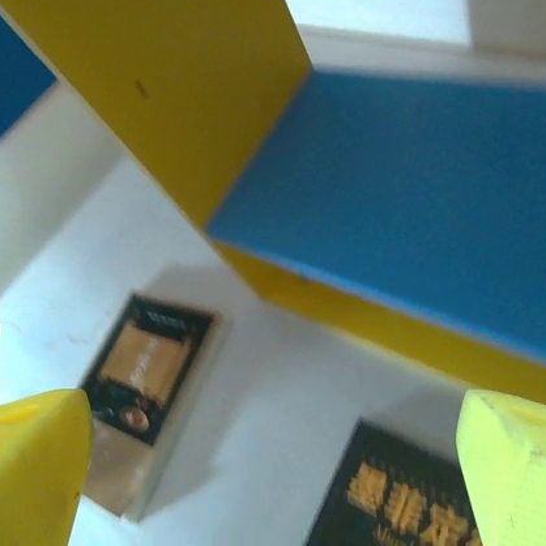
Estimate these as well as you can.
To separate the yellow title near (408, 500) from the gripper, is it good advice to move the yellow title near (408, 500) toward the camera image's left?
No

Is the yellow title near (408, 500) lost if only the left half of the frame is kept?
Yes

